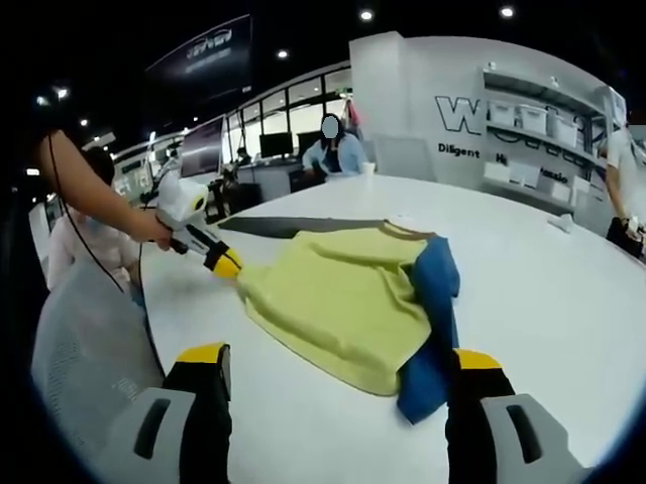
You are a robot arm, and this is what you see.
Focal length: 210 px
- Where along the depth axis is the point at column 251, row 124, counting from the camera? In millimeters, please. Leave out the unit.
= 4566
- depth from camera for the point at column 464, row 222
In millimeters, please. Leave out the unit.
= 499
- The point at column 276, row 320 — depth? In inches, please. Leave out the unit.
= 9.7
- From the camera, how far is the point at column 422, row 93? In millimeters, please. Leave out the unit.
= 1933
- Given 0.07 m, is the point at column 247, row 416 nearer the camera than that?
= no
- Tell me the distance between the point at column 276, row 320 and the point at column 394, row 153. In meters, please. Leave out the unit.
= 1.302
